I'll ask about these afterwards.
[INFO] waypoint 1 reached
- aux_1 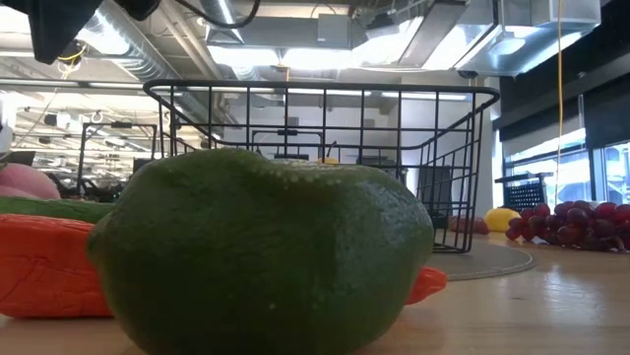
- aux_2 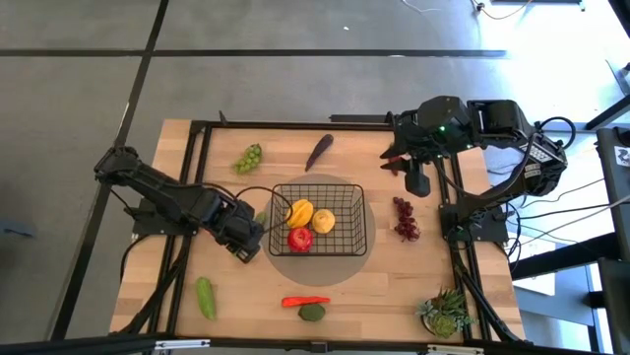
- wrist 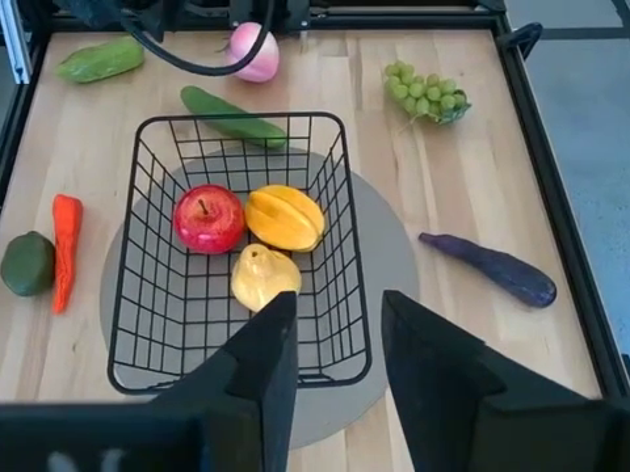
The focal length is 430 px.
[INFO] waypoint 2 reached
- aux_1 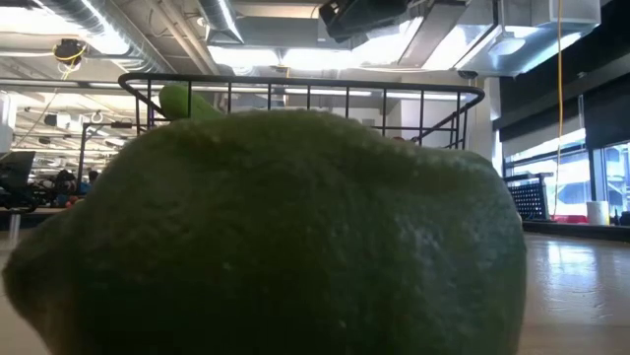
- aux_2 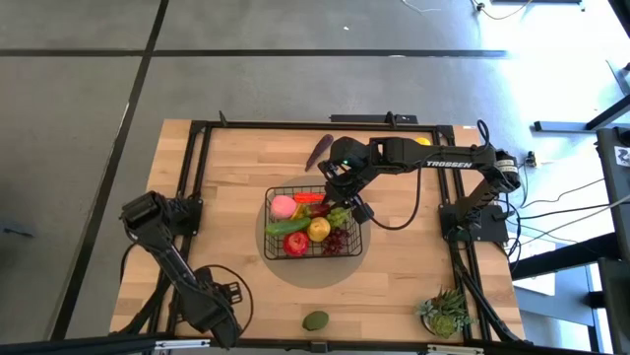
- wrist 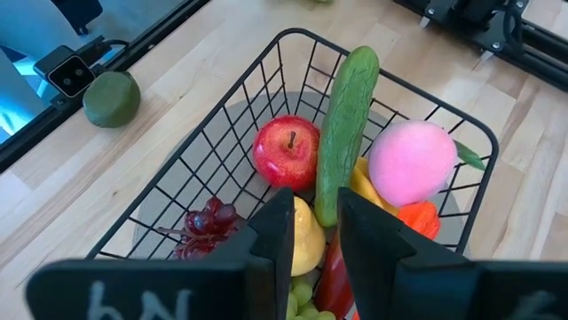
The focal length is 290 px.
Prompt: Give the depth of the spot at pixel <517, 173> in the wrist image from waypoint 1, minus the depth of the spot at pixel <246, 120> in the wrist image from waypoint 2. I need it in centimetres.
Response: 21.8 cm

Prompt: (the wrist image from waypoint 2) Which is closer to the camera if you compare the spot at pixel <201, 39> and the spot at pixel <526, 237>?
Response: The spot at pixel <526, 237>

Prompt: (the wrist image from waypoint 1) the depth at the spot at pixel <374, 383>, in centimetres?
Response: 47.3 cm

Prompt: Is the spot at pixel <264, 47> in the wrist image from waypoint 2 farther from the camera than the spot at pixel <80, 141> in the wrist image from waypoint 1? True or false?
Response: False

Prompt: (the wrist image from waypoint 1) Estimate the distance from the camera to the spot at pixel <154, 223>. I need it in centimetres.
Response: 53.4 cm

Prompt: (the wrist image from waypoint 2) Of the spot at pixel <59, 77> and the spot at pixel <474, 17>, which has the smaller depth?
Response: The spot at pixel <59, 77>

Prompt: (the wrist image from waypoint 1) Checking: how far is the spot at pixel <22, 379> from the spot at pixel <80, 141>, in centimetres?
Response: 31.9 cm

